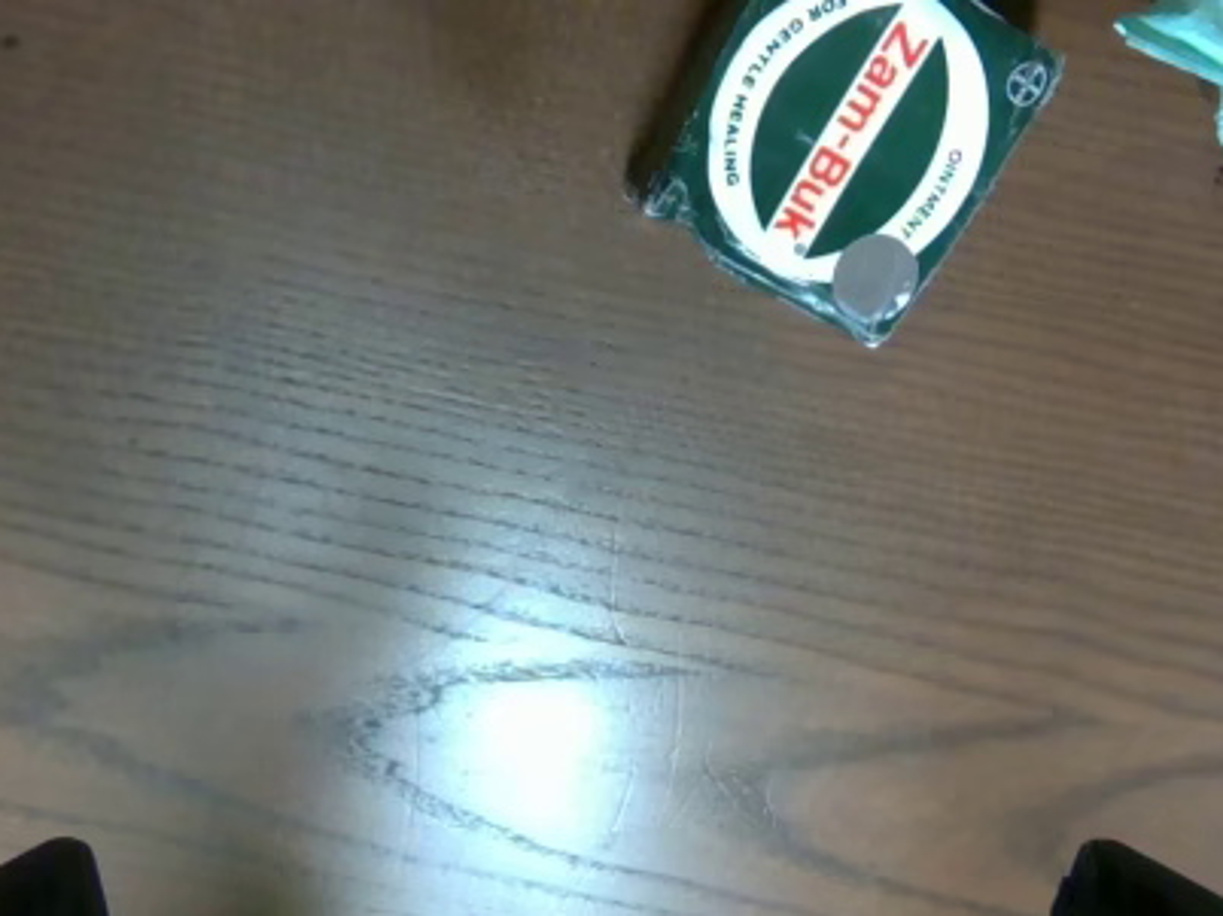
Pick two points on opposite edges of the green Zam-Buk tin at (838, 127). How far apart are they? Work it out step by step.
Real span ≈ 6.0 cm
Edge pixels: (718, 50), (972, 213)
Apparent span = √((972 − 718)² + (213 − 50)²) = 302 px
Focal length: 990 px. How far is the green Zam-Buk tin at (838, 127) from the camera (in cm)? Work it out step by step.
Depth = focal length × real span ÷ apparent span = 990 × 6.0 ÷ 302 = 19.7 cm
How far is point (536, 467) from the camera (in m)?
0.245
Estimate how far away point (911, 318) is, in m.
0.231
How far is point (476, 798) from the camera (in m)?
0.289
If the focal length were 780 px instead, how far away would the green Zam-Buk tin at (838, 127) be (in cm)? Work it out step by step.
Depth = focal length × real span ÷ apparent span = 780 × 6.0 ÷ 302 = 15.5 cm
